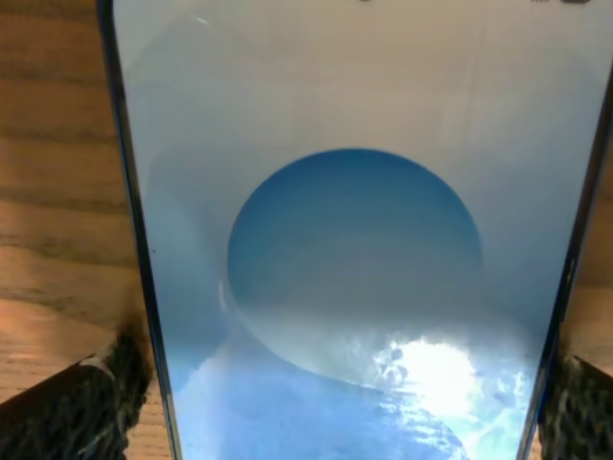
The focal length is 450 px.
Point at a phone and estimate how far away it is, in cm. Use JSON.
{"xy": [364, 113], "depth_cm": 6.6}
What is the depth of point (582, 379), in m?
0.086
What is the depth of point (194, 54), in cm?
6.3
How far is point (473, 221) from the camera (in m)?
0.072
